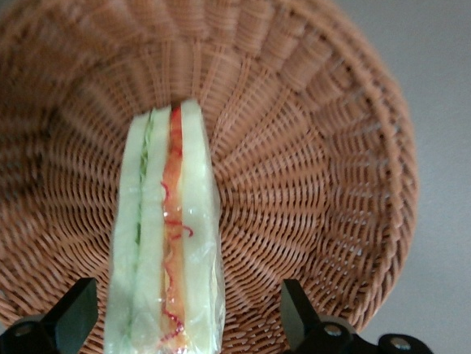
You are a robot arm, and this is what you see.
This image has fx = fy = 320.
### How much should the claw move across and up or down to aim at the basket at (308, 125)?
A. 7.8 centimetres left, then 8.1 centimetres up B. 7.8 centimetres right, then 8.1 centimetres up C. 7.8 centimetres right, then 8.1 centimetres down D. 7.8 centimetres left, then 8.1 centimetres down
B

### Going 10 centimetres along the direction the fingers point: short of the basket still?
A. Yes B. No
B

